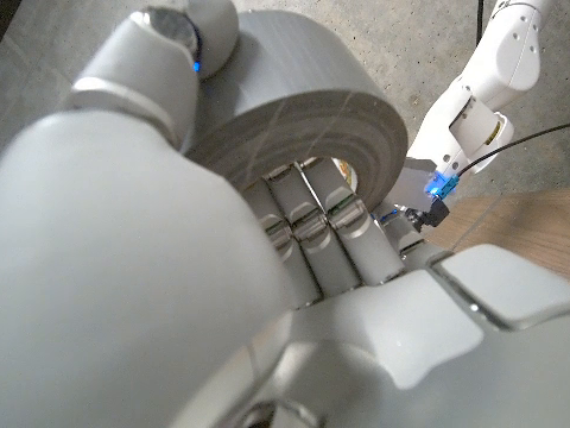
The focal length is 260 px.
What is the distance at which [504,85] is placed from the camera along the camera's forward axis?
274 millimetres

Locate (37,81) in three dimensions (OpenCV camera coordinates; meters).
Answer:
(-0.867, -0.430, 1.060)

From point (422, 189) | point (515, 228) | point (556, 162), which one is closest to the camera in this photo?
point (422, 189)

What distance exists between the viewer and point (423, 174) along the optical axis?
0.27 metres

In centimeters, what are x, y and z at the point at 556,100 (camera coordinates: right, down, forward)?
(66.8, -25.7, 58.3)

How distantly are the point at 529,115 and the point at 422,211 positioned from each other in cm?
62.5

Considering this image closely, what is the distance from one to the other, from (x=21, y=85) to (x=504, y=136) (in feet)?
4.83

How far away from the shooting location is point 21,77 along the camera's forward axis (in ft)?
3.55

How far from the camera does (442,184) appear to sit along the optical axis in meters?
0.26

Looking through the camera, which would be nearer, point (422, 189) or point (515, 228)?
point (422, 189)

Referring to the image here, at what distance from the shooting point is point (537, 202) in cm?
33.1

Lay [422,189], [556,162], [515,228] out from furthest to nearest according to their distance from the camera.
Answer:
1. [556,162]
2. [515,228]
3. [422,189]

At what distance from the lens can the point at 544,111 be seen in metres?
0.59

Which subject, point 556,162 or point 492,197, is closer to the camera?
point 492,197

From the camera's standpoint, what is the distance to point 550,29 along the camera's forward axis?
58.4 cm

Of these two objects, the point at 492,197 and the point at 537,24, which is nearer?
the point at 537,24

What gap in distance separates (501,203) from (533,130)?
1.151 ft

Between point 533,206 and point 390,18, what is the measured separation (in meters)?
0.61

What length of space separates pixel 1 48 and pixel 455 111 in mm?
1528

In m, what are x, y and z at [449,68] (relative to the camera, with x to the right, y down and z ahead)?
(0.434, -0.351, 0.657)

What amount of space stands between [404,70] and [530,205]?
492 mm

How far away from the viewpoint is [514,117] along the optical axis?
61.1 centimetres

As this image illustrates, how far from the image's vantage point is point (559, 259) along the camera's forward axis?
229 millimetres
